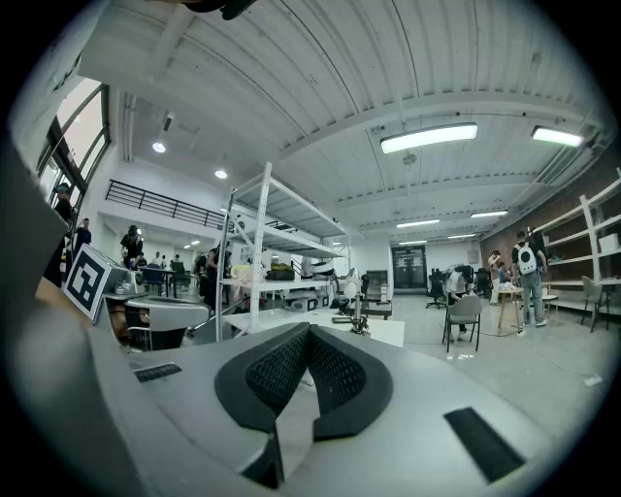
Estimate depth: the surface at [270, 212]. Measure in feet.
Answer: 5.8 ft from the camera.
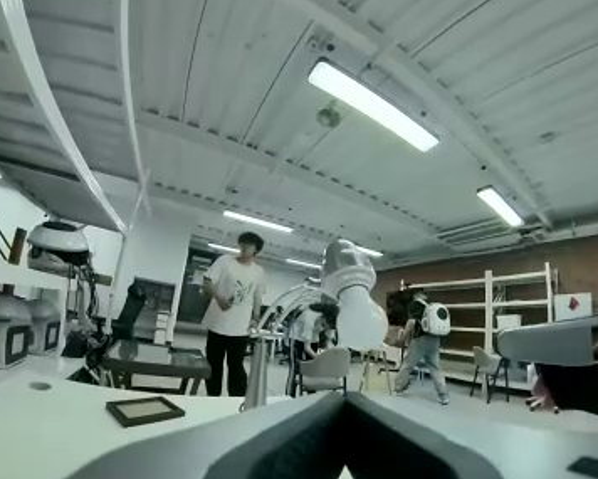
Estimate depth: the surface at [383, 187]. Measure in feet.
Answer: 11.2 ft from the camera.
